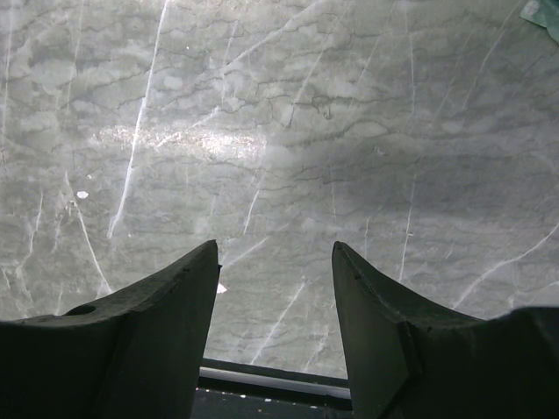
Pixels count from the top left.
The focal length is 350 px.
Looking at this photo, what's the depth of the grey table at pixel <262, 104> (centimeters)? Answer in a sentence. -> The grey table at pixel <262, 104> appears at a camera distance of 17.6 cm.
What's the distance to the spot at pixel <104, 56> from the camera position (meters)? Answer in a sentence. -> The spot at pixel <104, 56> appears at a camera distance of 0.178 m.
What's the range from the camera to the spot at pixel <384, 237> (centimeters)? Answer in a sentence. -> Seen from the camera, the spot at pixel <384, 237> lies at a depth of 20.0 cm.
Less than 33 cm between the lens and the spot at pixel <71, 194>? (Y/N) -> Y
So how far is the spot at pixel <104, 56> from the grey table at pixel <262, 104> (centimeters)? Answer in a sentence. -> distance from the spot at pixel <104, 56> to the grey table at pixel <262, 104> is roughly 8.6 cm
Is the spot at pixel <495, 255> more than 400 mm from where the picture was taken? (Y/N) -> N
